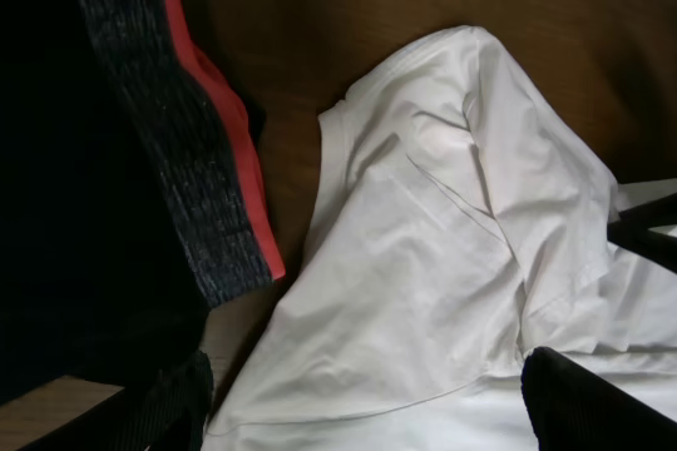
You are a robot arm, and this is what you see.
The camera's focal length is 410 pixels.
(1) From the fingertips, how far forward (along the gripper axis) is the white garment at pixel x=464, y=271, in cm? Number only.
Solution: 19.5
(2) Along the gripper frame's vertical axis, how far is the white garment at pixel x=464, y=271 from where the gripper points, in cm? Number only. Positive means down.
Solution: 9.7
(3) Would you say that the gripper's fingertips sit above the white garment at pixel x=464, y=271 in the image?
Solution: no
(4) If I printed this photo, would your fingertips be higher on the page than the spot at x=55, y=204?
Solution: no
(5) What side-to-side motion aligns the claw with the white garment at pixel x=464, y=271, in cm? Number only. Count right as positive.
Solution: 7.3
